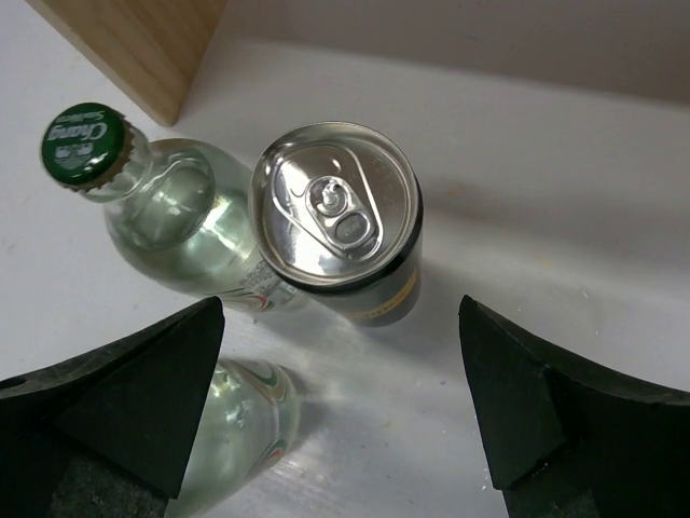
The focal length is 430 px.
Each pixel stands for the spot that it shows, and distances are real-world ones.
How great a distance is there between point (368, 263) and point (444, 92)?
0.701 ft

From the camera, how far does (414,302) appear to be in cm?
24.3

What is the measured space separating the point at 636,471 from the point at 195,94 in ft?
1.127

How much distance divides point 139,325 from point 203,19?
22.7 cm

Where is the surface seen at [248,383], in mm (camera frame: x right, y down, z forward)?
(-43, 52, 175)

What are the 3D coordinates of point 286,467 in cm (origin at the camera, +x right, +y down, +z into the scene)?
(-4.0, 12.3, 24.7)

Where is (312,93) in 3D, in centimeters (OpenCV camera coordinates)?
(-3.0, -11.8, 30.6)

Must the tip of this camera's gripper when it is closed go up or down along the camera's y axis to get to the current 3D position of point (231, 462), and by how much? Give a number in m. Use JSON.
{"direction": "down", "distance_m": 0.057}

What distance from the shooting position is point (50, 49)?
13.98 inches

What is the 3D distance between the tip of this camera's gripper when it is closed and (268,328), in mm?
132

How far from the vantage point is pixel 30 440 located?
6.3 centimetres

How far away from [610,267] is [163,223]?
0.240 metres

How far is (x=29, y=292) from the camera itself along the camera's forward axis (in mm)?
300

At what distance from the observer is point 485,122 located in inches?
11.03

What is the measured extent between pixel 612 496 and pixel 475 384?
6.4 cm

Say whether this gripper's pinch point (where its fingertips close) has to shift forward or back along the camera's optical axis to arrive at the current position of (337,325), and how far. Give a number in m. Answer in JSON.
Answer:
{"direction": "forward", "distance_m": 0.114}

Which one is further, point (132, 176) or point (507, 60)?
point (507, 60)

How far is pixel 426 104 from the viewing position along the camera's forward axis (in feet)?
0.951

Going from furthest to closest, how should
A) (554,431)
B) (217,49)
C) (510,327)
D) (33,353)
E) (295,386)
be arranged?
1. (217,49)
2. (33,353)
3. (295,386)
4. (510,327)
5. (554,431)

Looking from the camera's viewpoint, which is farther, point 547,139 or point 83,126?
point 547,139

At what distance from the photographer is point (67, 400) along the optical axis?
0.233 ft

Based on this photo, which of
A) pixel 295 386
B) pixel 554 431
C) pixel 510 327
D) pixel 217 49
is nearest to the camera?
pixel 554 431

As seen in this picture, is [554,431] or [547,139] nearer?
[554,431]

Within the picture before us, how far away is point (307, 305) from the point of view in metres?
0.269

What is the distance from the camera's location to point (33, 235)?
312 mm

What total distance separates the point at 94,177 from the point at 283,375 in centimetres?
15.2

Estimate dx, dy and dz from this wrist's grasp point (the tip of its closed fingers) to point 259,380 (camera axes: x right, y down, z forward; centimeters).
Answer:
(-3.6, 3.6, 3.8)
